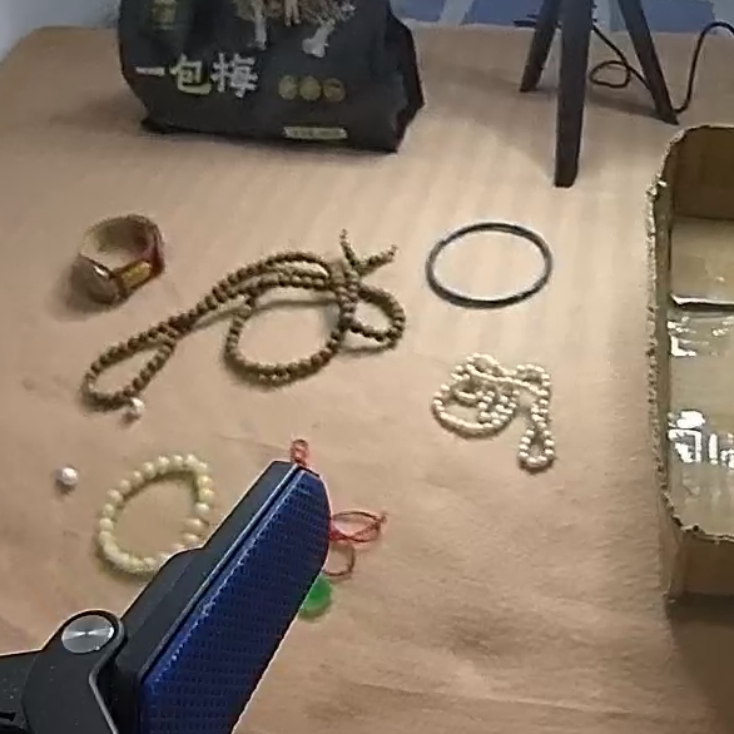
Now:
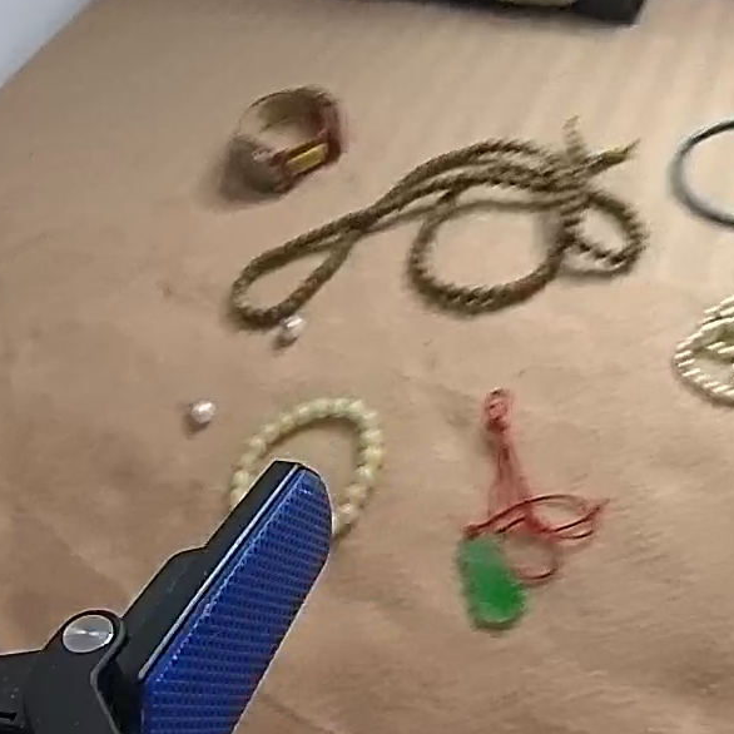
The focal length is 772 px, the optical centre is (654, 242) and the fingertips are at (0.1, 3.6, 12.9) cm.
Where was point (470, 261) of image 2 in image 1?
[271, 346]
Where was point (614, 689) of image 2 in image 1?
[407, 652]
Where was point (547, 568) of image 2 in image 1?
[345, 566]
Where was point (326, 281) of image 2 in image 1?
[159, 369]
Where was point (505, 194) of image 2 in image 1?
[296, 294]
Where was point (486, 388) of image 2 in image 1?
[289, 440]
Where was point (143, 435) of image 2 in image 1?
[20, 500]
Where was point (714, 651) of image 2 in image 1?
[482, 618]
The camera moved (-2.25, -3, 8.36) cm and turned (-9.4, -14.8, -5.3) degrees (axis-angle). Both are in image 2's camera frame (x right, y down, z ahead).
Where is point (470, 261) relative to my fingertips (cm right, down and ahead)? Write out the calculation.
In image 1: (271, 346)
Lens distortion: too large to triangulate
Estimated depth ≈ 31.4 cm
Right of the camera = (x - centre x) × depth / focal length = (470 - 654) × 31.4 / 772 = -7.5 cm
Down from the camera = (y - centre y) × depth / focal length = (261 - 242) × 31.4 / 772 = 0.8 cm
Offset = (right, down, depth) - fingertips = (-7.5, 0.8, 31.4) - (0.1, 3.6, 12.9) = (-7.6, -2.8, 18.5) cm
Is that point where the fingertips would close? no
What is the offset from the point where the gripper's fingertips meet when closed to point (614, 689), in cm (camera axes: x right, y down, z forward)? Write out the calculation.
In image 1: (407, 652)
Lens distortion: noticeable, but triangulation still works here
With the camera's turn undone = (407, 652) rotated by (9.4, 14.8, 5.3) degrees = (597, 473)
Parallax in y = 473 - 689 = -216 px
Pixels from centre = 473 - 242 = 231 px
Depth = (focal length × move down - pixels from centre × move ahead) / parallax = (772 × (-3) - 231 × 8.36) / (-216) = (-2316 - 1931.16) / (-216) = -4247.16 / (-216) = 19.7 cm
Right of the camera ≈ -1.2 cm
Down from the camera ≈ 13.0 cm
Offset = (right, down, depth) - fingertips = (-1.2, 13.0, 19.7) - (0.1, 3.6, 12.9) = (-1.3, 9.4, 6.8) cm
Is that point where the fingertips would close? no
